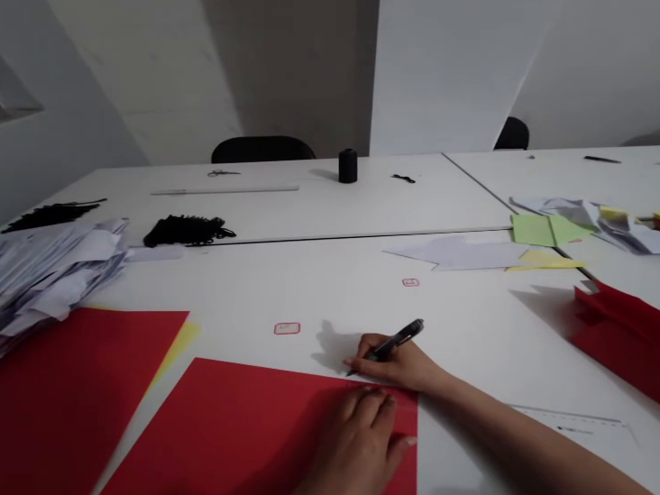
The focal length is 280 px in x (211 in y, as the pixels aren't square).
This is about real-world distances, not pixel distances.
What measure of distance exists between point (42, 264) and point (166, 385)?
0.922 feet

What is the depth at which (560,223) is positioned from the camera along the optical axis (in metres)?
0.629

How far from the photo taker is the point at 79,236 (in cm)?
47.6

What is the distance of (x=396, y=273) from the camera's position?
513 millimetres

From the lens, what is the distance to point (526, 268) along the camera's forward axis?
517mm

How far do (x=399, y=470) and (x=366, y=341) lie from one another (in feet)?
0.536

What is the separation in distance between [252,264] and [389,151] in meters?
0.790

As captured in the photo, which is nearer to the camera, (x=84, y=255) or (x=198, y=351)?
(x=198, y=351)

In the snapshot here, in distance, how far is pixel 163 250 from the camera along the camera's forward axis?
592 millimetres

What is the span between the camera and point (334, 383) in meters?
0.332

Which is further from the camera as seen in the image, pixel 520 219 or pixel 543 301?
pixel 520 219

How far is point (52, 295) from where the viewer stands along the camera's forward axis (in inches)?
14.91

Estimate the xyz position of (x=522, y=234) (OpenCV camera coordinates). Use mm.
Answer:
(414, -35, 605)

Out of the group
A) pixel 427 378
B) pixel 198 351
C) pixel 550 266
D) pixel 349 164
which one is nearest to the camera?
pixel 427 378

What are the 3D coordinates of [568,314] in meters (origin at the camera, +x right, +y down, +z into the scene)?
(0.370, 0.138, 0.414)

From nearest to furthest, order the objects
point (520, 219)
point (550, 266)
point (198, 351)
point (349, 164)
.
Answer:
point (198, 351), point (550, 266), point (520, 219), point (349, 164)

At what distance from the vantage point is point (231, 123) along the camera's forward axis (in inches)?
64.92

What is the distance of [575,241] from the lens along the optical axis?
0.583 m

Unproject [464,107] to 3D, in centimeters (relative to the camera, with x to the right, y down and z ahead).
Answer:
(42.0, -56.8, 94.6)

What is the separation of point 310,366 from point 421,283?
26.0 centimetres

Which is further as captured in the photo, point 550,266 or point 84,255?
point 550,266

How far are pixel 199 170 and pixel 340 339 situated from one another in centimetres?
91.3

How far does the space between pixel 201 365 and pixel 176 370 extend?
31 millimetres
